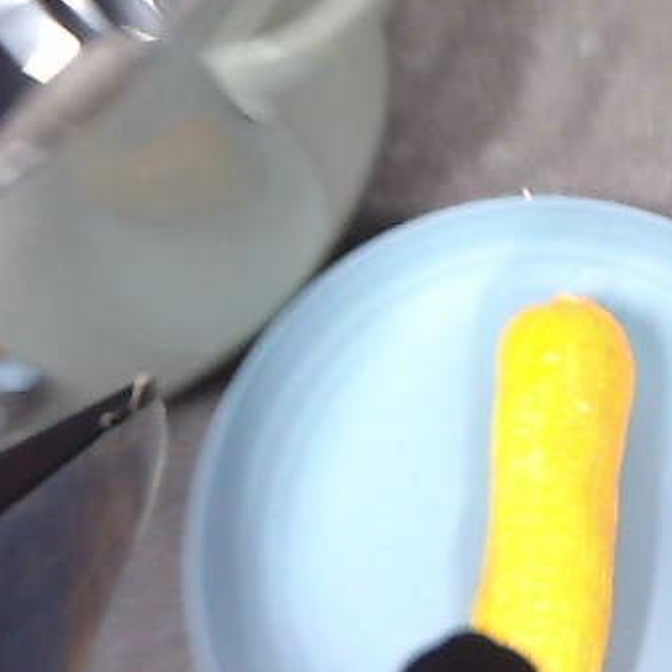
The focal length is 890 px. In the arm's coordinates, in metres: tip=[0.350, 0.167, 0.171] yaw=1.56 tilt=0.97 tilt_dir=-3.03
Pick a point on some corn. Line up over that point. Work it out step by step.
Corn: pixel (557, 482)
Going straight down, the gripper lands at: (529, 584)
Error right in the image ≈ 0.009 m
Error up in the image ≈ 0.025 m
Image right, in the arm's axes = (cos(yaw), sin(yaw)) = (cos(1.56), sin(1.56)) = (0.011, 1.000)
Image up, in the arm's axes = (-sin(yaw), cos(yaw)) = (-1.000, 0.011)
Move = error right * image right + error up * image up = 0.009 * (0.011, 1.000) + 0.025 * (-1.000, 0.011) = (-0.025, 0.009) m
Target = tip + move = (0.350, 0.167) + (-0.025, 0.009) = (0.325, 0.176) m
Length of the move = sqrt((-0.025)^2 + 0.009^2) = 0.027 m
Already lined up (within 0.02 m)? 0.027 >= 0.02, so no
